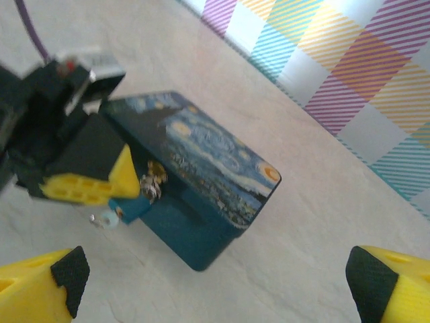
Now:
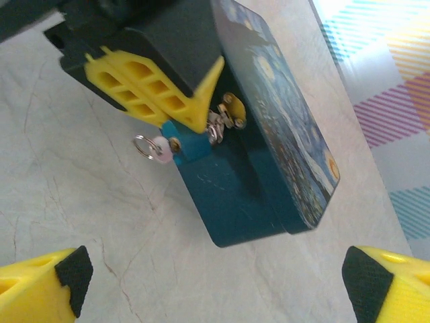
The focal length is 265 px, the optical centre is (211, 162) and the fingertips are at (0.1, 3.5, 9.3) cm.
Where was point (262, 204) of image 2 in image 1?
[206, 225]
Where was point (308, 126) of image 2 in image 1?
[234, 153]
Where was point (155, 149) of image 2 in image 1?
[103, 220]
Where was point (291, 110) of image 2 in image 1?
[212, 148]
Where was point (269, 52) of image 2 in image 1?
[184, 115]
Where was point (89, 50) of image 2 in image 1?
[38, 182]
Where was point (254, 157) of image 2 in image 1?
[184, 195]
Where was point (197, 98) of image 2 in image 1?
[112, 180]
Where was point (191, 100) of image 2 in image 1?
[111, 183]
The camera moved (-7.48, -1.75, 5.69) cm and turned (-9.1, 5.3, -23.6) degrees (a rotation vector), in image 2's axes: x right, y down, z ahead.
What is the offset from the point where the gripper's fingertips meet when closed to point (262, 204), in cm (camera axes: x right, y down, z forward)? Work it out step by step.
Match in image 1: (206, 225)
Lens distortion: small
With the camera's turn undone = (206, 225) rotated by (9.1, -5.3, 23.6) degrees = (166, 171)
Shift in x = 166 - 262 = -96 px
Pixels from centre = 166 - 211 = -45 px
Depth = (focal length * move right - pixels from centre * move ahead) / shift = (265 * (-7.48) - (-45) * 5.69) / (-96) = (-1982.2 - (-256.05)) / (-96) = -1726.15 / (-96) = 18.0 cm
Right of the camera = (x - centre x) * depth / focal length = (262 - 211) * 18.0 / 265 = 3.5 cm
Down from the camera = (y - centre y) * depth / focal length = (204 - 162) * 18.0 / 265 = 2.9 cm
From the fingertips = (right, down, depth) - fingertips = (3.5, 2.9, 18.0) - (0.1, 3.5, 9.3) = (3.4, -0.6, 8.7) cm
Would the fingertips close on that exact spot? no
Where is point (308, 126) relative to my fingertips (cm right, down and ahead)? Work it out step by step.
Match in image 1: (234, 153)
Lens distortion: small
With the camera's turn undone = (234, 153) rotated by (9.1, -5.3, 23.6) degrees = (221, 117)
Shift in x = 221 - 308 = -87 px
Pixels from centre = 221 - 211 = 10 px
Depth = (focal length * move right - pixels from centre * move ahead) / shift = (265 * (-7.48) - 10 * 5.69) / (-87) = (-1982.2 - 56.9) / (-87) = -2039.1 / (-87) = 23.4 cm
Right of the camera = (x - centre x) * depth / focal length = (308 - 211) * 23.4 / 265 = 8.6 cm
Down from the camera = (y - centre y) * depth / focal length = (126 - 162) * 23.4 / 265 = -3.2 cm
From the fingertips = (right, down, depth) - fingertips = (8.6, -3.2, 23.4) - (0.1, 3.5, 9.3) = (8.5, -6.7, 14.1) cm
Would the fingertips close on that exact spot? no
